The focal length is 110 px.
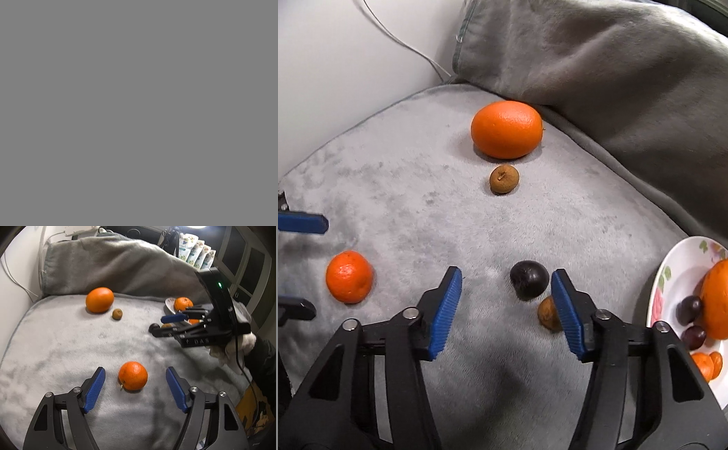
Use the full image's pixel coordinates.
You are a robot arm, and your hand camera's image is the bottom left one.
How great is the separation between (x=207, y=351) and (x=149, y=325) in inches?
7.09

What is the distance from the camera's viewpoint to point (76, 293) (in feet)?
0.931

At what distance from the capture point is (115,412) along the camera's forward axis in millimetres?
114

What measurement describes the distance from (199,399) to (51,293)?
0.416m

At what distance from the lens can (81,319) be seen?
0.216 m

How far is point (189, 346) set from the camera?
0.449 feet

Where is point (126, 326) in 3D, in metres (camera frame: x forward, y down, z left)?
(0.239, -0.033, 0.022)

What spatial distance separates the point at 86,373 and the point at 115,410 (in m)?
0.068

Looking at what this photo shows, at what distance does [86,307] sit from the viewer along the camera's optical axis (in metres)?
0.254

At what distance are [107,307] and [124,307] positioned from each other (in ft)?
0.204

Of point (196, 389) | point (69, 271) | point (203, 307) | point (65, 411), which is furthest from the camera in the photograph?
point (69, 271)

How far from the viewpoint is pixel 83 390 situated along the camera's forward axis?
7.5 centimetres

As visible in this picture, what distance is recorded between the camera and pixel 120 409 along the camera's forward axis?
4.63 inches

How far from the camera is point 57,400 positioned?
0.198ft

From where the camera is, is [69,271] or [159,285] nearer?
[69,271]

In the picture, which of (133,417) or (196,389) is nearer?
(196,389)

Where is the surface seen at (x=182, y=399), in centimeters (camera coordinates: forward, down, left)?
(6.8, 4.6, -3.6)

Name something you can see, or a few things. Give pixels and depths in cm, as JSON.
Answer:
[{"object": "brown fruit", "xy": [117, 314], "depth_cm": 23.7}]
